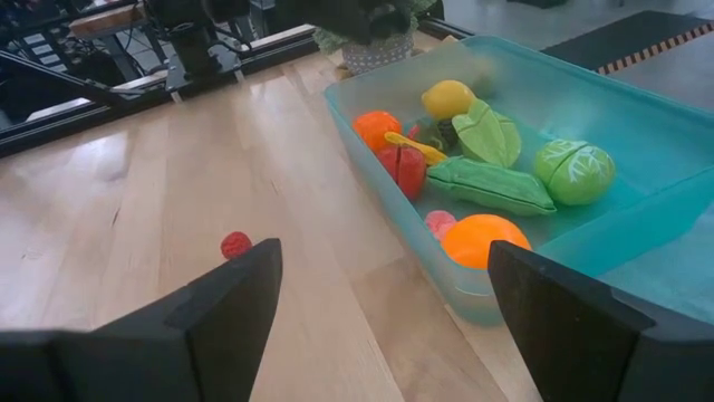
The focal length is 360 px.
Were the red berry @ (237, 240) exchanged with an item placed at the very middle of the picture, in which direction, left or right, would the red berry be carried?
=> right
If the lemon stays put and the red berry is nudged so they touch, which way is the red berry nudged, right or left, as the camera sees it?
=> right
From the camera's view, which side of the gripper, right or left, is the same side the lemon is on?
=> right
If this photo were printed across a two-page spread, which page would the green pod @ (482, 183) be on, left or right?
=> right
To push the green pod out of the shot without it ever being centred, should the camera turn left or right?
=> left
